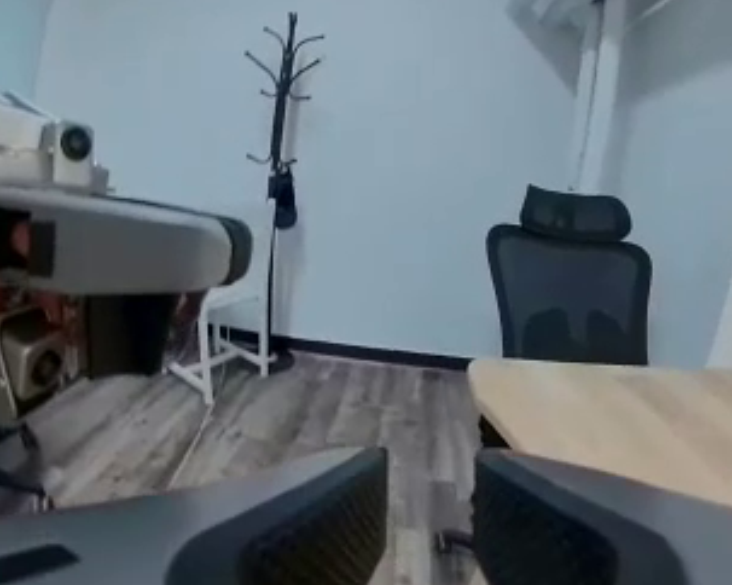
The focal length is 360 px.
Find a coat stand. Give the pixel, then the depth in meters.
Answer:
(281, 109), 1.614 meters

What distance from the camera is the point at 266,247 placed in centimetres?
164.2

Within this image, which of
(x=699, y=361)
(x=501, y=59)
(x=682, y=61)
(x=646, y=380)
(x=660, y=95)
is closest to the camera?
(x=646, y=380)

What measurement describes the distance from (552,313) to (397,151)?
3.896 feet

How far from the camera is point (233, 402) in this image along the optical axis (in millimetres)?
1576

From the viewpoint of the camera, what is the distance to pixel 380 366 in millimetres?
2015

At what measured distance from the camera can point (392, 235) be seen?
184.2 cm

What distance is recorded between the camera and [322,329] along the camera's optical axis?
203.5 centimetres

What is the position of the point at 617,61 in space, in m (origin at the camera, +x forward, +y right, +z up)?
(1.058, 0.960, 0.916)

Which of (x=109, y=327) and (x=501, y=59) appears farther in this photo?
(x=501, y=59)

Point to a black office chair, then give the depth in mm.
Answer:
(568, 288), 895 mm

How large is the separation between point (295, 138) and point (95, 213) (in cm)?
184.9

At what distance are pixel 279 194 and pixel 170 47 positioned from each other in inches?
44.46

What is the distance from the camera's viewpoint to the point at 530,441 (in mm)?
325

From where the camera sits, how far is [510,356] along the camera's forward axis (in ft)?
2.836

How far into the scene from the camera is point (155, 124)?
6.011 ft

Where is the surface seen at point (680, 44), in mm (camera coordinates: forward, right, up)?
(842, 1100, 902)

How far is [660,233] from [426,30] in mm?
1450

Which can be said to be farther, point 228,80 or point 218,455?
point 228,80
